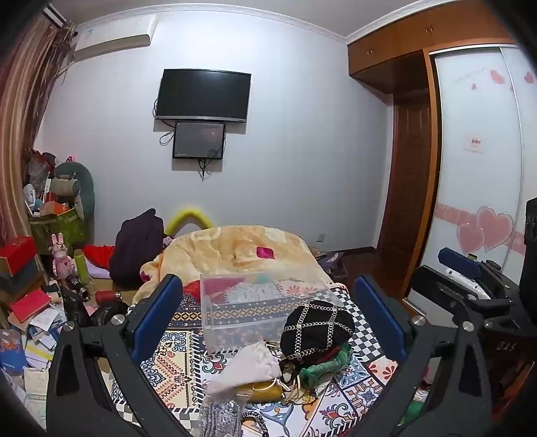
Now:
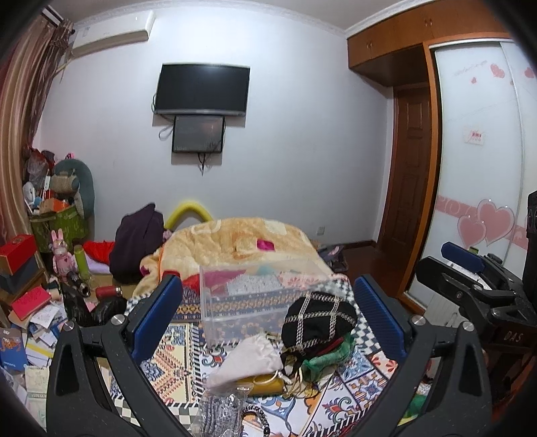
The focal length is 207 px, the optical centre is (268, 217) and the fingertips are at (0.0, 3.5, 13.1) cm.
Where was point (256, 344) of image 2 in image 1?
[256, 352]
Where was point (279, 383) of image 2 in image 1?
[278, 389]
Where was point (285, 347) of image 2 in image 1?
[284, 355]
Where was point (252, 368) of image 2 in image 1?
[251, 375]
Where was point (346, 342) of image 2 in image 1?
[343, 350]
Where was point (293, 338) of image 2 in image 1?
[291, 346]
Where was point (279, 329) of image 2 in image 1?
[278, 337]
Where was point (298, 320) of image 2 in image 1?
[297, 329]
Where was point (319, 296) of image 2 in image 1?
[318, 305]
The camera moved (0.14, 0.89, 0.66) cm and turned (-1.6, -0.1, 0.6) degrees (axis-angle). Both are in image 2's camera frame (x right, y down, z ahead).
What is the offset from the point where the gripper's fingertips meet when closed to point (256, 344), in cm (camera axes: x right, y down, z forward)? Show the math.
Same point in image 1: (256, 352)
Lens distortion: too large to triangulate
Estimated depth ≈ 26.2 cm
Right of the camera ≈ -1.8 cm
Down from the camera ≈ 18.6 cm
From the fingertips = (right, down, depth) − fingertips = (-1.8, 18.6, 26.2) − (0.0, 3.5, 13.1) = (-1.8, 15.1, 13.1) cm
Between the fingers? no
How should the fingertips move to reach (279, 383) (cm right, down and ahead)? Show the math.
Same point in image 1: (278, 389)
Lens distortion: too large to triangulate
Estimated depth ≈ 21.3 cm
Right of the camera ≈ 1.5 cm
Down from the camera ≈ 22.4 cm
From the fingertips = (right, down, depth) − fingertips = (1.5, 22.4, 21.3) − (0.0, 3.5, 13.1) = (1.5, 18.9, 8.2) cm
Between the fingers? no
